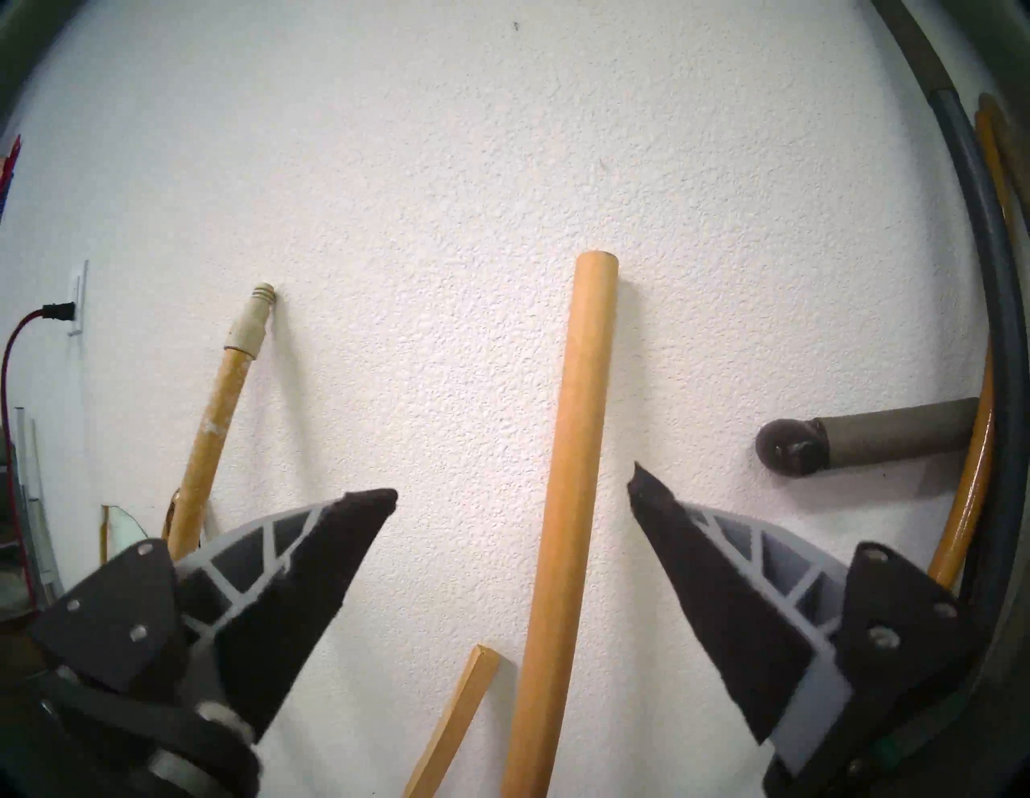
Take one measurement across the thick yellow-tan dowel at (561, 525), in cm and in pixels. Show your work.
Real size ≈ 2.9 cm
Endpoints: (543, 523), (591, 530)
Size in the image = √((591 - 543)² + (530 - 523)²) = 49 px
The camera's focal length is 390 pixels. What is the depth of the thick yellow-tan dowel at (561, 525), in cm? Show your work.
Depth = focal length · real size / size in the image = 390 · 2.9 / 49 = 23.1 cm
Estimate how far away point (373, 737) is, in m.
0.353
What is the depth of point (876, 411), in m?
0.216
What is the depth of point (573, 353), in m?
0.254
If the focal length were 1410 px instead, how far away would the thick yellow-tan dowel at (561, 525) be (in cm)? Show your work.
Depth = focal length · real size / size in the image = 1410 · 2.9 / 49 = 83.4 cm
